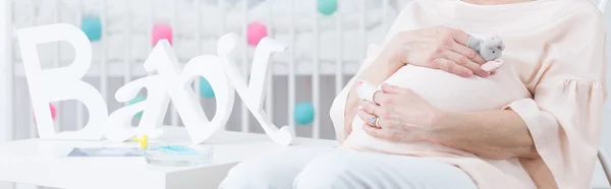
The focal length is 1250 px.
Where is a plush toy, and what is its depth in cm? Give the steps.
Position in the image: (488, 51)
Opposite edges: (474, 37), (501, 65)
Size in the image = √((501 − 474)² + (65 − 37)²) = 39 px
Physical size ≈ 7.3 cm
Depth = focal length × physical size / size in the image = 1250 × 7.3 / 39 = 234.0 cm
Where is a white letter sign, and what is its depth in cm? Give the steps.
Position in the image: (154, 87)
Opposite edges: (28, 81), (264, 96)
Size in the image = √((264 − 28)² + (96 − 81)²) = 236 px
Physical size ≈ 55.9 cm
Depth = focal length × physical size / size in the image = 1250 × 55.9 / 236 = 296.1 cm
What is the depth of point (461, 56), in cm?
232.9
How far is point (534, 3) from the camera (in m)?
2.433
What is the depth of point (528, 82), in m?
2.374
